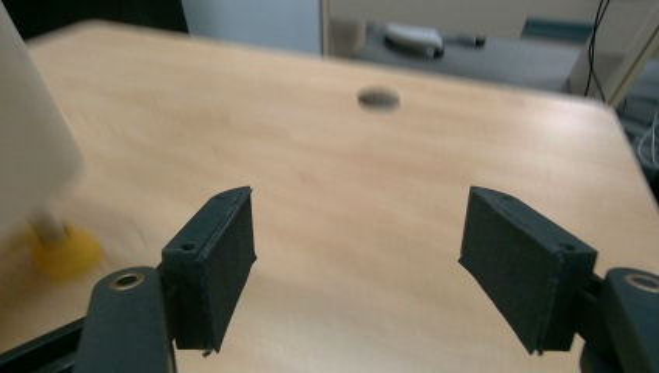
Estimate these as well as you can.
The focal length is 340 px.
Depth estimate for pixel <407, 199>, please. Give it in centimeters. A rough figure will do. 27 centimeters
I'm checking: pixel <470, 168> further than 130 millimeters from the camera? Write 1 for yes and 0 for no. 1
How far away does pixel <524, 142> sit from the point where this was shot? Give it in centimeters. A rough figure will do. 33 centimeters
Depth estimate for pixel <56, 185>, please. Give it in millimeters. 177 millimeters
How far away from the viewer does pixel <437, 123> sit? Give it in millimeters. 347 millimeters
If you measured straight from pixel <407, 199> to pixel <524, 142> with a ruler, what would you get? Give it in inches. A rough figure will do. 6 inches
